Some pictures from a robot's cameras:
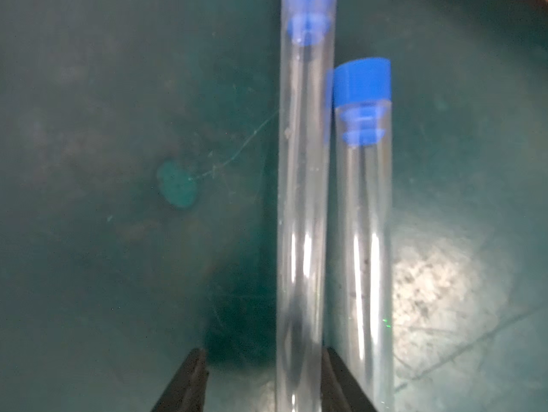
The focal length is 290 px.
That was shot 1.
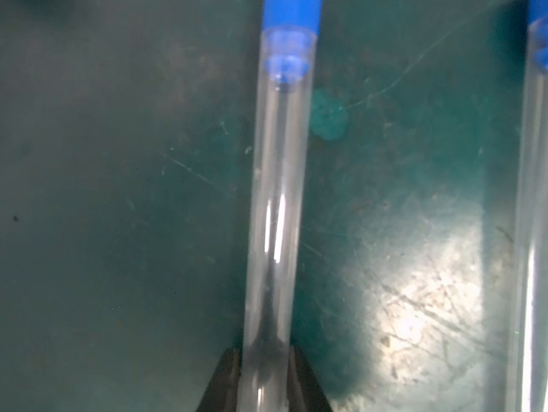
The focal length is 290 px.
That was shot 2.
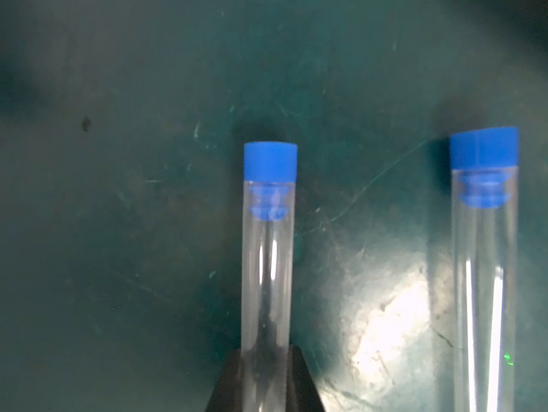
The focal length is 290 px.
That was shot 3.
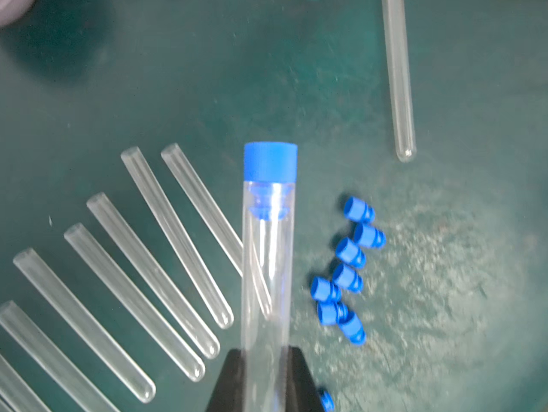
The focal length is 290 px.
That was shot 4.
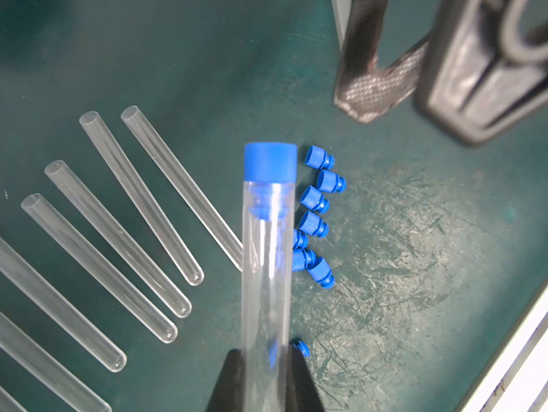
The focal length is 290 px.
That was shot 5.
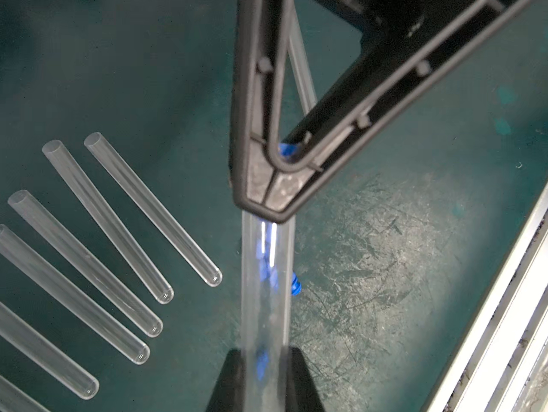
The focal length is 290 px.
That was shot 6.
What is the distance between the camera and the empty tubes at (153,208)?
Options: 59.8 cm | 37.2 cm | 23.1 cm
23.1 cm
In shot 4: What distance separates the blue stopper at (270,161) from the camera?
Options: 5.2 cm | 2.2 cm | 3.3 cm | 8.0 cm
8.0 cm
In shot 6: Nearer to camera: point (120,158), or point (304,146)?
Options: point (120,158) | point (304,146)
point (304,146)
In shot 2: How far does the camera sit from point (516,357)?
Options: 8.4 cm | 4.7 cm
8.4 cm
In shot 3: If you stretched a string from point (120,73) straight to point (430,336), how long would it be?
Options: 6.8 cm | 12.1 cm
12.1 cm
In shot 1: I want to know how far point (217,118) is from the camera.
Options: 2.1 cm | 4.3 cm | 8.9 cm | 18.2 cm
8.9 cm
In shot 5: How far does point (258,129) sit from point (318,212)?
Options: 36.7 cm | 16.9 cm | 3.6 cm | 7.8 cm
7.8 cm
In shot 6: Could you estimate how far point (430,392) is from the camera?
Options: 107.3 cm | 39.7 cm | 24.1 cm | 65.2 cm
24.1 cm
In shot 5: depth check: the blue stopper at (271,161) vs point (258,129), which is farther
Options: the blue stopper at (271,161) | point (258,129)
point (258,129)
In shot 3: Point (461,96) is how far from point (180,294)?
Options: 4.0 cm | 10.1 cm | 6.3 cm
10.1 cm
